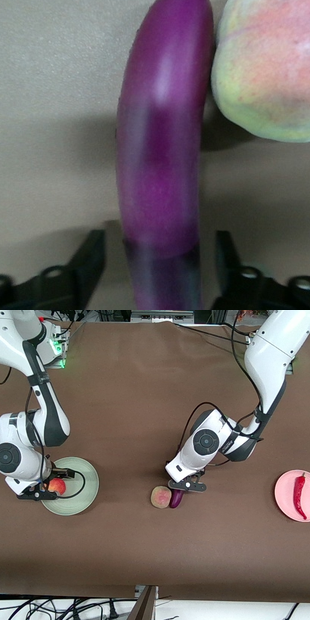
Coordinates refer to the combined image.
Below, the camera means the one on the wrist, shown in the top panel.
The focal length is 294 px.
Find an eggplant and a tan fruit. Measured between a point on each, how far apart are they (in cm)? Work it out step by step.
Eggplant: at (162, 139), depth ≈ 12.5 cm
Tan fruit: at (304, 48), depth ≈ 10.1 cm
Difference in the image plane ≈ 6.0 cm
Depth difference = 12.5 - 10.1 = 2.4 cm
Distance = sqrt(difference in the image plane^2 + depth difference^2) = sqrt(6.0^2 + 2.4^2) = 6.5 cm
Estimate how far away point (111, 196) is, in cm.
16.4
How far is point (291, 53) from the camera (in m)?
0.102
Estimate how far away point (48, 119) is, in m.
0.154
